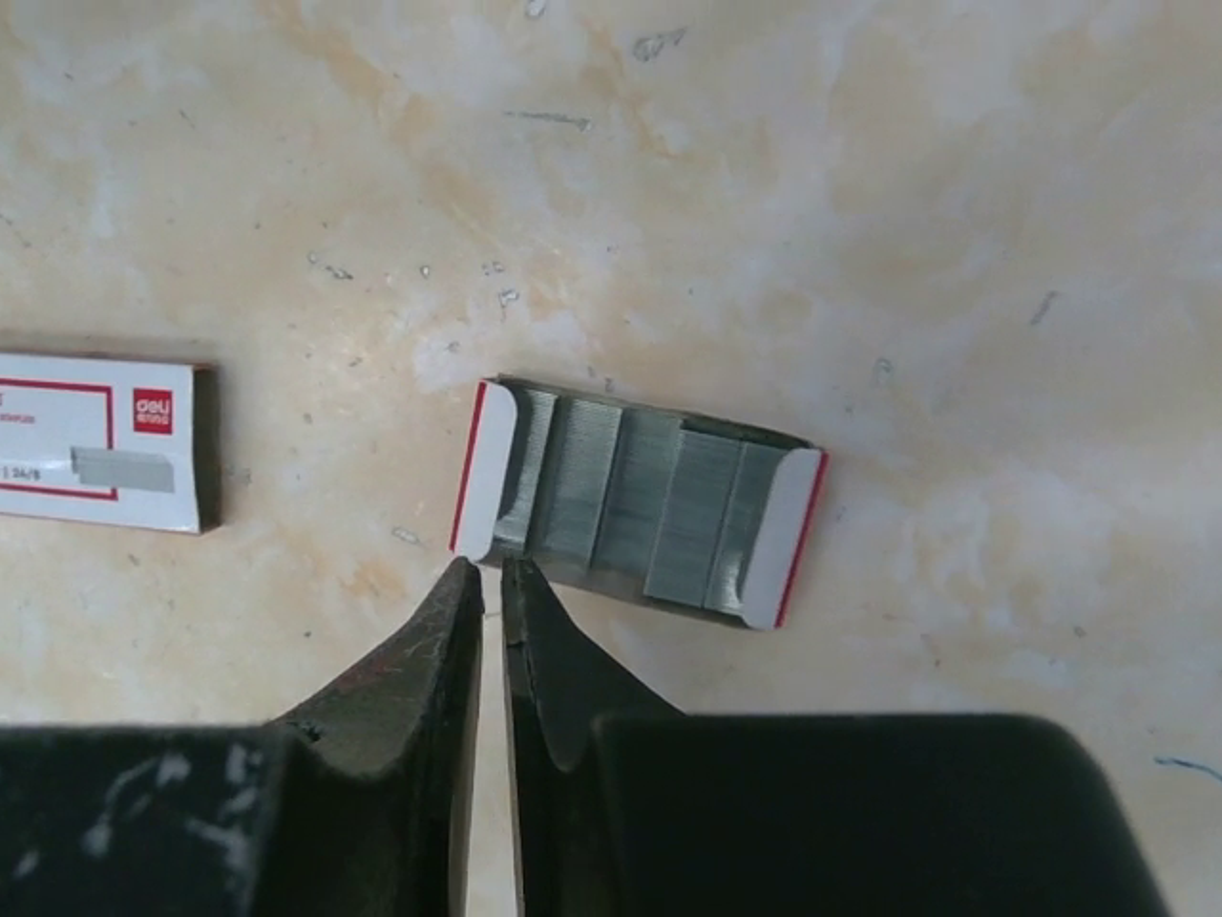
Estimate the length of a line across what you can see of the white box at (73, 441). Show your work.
Actual size: about 3.8 cm
Opposite edges: (69, 518), (79, 358)
Apparent size = sqrt((79 - 69)^2 + (518 - 358)^2) = 160 px
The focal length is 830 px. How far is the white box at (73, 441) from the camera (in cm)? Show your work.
Depth = focal length * actual size / apparent size = 830 * 3.8 / 160 = 19.7 cm
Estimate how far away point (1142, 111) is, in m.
0.150
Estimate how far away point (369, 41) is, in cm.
17.2
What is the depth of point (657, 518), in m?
0.171
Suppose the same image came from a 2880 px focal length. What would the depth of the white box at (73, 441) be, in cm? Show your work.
Depth = focal length * actual size / apparent size = 2880 * 3.8 / 160 = 68.4 cm
